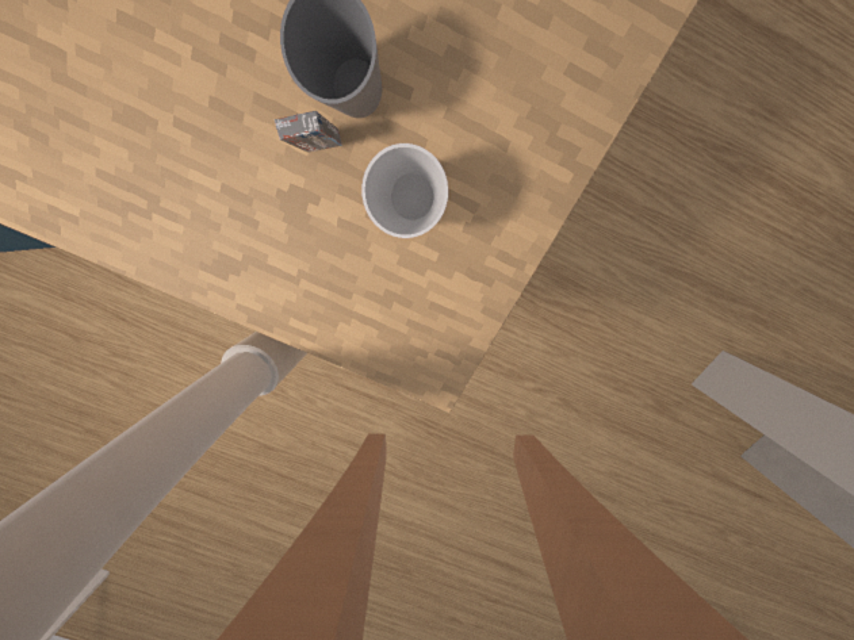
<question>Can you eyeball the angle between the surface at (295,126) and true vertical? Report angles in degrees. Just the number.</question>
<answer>90</answer>
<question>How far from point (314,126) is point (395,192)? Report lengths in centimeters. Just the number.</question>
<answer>11</answer>
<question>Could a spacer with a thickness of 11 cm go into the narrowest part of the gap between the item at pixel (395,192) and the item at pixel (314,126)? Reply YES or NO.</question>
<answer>NO.</answer>
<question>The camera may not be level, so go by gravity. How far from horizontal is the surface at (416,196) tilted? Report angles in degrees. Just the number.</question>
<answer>0</answer>
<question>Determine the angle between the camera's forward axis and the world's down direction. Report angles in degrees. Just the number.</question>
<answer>20</answer>
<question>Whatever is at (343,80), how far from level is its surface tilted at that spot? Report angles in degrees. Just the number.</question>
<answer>1</answer>
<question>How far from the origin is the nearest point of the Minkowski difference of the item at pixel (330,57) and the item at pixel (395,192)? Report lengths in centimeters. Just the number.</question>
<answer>5</answer>
